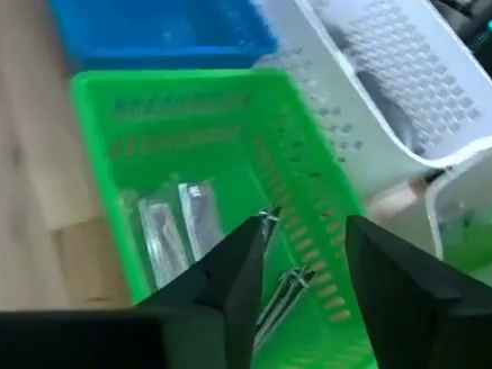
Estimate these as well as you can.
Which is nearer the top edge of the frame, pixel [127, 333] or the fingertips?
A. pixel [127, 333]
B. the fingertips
B. the fingertips

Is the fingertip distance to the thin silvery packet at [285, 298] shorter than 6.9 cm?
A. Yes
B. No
B. No

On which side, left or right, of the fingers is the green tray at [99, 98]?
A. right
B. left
B. left

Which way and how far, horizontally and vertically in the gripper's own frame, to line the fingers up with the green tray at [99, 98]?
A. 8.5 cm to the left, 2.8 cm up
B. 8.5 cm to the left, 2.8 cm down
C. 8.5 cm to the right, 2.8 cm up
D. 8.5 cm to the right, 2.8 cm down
A. 8.5 cm to the left, 2.8 cm up

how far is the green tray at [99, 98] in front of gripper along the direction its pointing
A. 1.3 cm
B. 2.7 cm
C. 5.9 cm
C. 5.9 cm

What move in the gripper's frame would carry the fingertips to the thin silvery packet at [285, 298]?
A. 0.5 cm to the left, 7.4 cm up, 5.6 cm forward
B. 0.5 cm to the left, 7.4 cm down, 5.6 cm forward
B. 0.5 cm to the left, 7.4 cm down, 5.6 cm forward

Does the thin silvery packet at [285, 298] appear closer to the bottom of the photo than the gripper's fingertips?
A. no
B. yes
B. yes

